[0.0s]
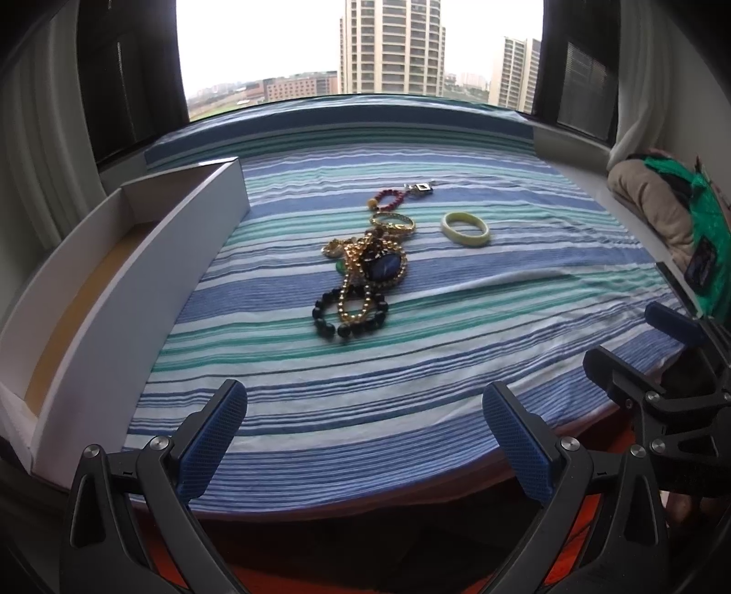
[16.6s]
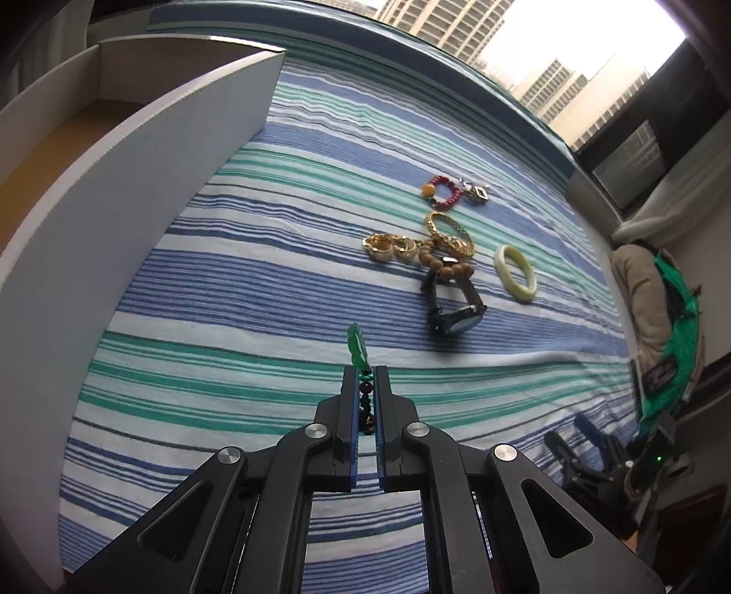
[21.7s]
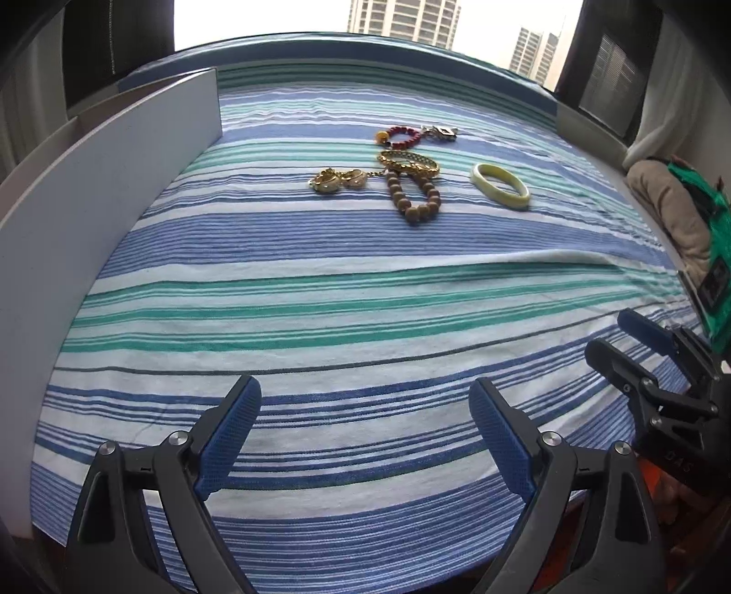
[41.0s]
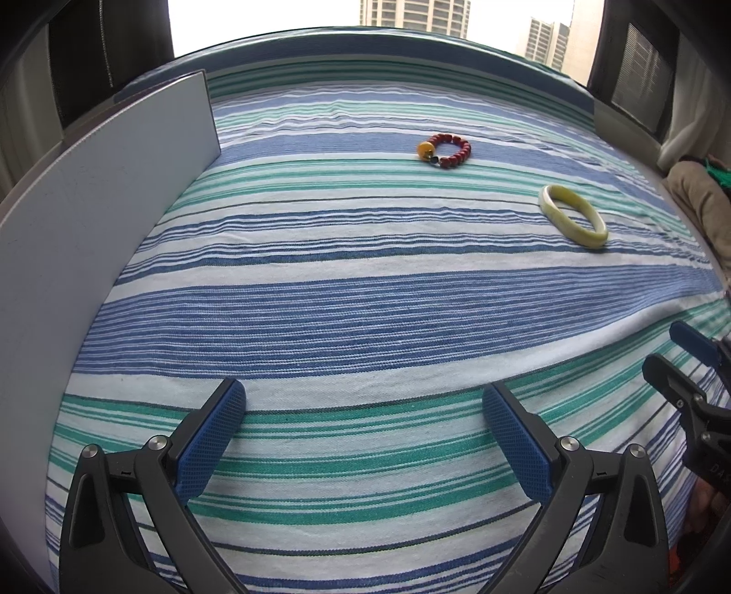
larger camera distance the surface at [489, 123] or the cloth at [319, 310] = the surface at [489, 123]
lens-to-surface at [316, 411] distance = 11.0 centimetres
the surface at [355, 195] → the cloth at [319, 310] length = 10.0 centimetres
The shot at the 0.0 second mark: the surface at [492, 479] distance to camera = 19.7 centimetres
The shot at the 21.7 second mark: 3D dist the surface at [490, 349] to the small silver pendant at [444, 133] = 33.0 centimetres
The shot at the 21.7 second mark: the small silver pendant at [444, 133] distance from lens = 34.0 centimetres
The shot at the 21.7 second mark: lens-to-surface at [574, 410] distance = 13.8 centimetres
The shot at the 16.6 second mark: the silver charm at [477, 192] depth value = 37.0 centimetres
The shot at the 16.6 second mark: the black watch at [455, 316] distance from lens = 21.3 centimetres
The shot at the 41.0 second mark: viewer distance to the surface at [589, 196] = 23.5 centimetres
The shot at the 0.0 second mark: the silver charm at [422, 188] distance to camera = 47.4 centimetres
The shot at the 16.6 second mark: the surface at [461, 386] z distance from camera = 22.0 centimetres
